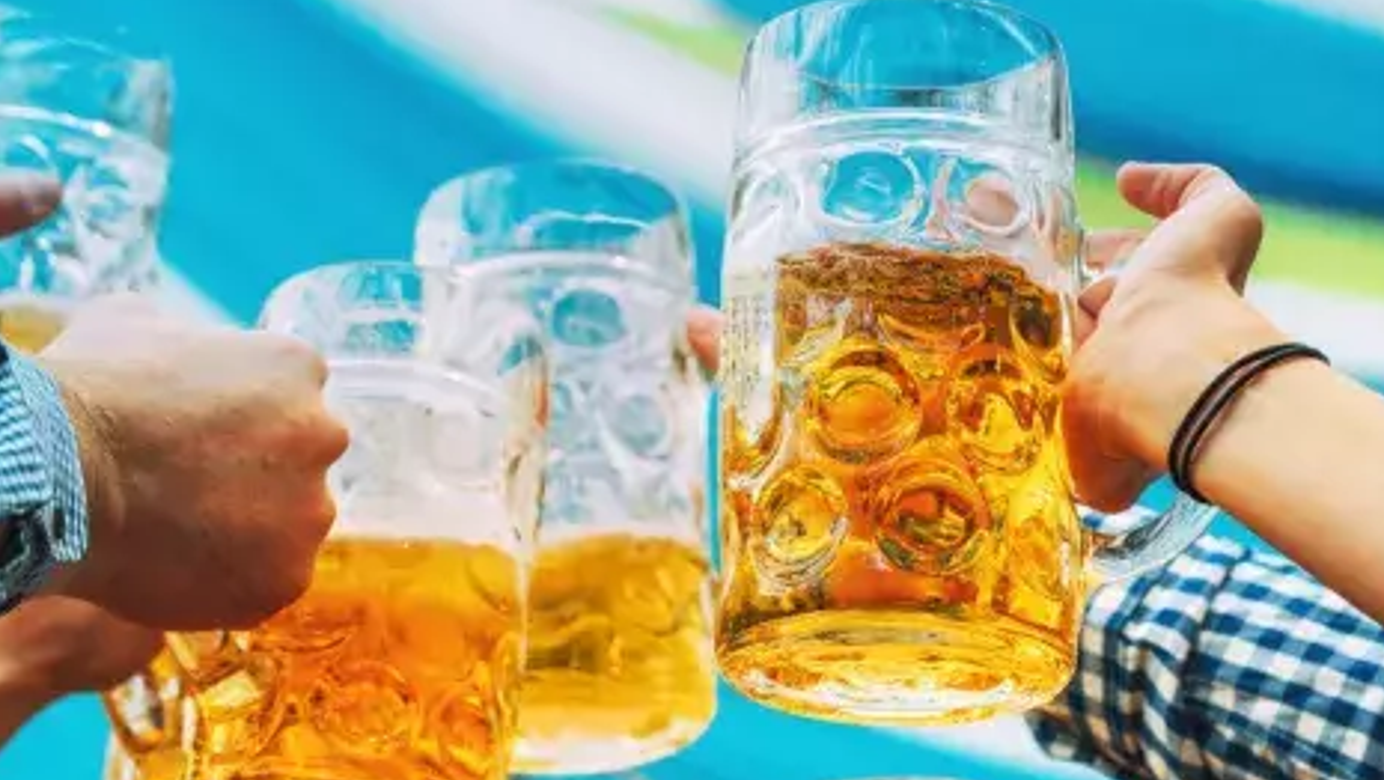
> Next, the distance between the beer mug located at [906, 367] and the black bracelet located at [1224, 403]. Report lengths in centimeters.
~9.3 centimeters
> In this picture, how far from the camera is the black bracelet (centimeters)?
~111.9 centimeters
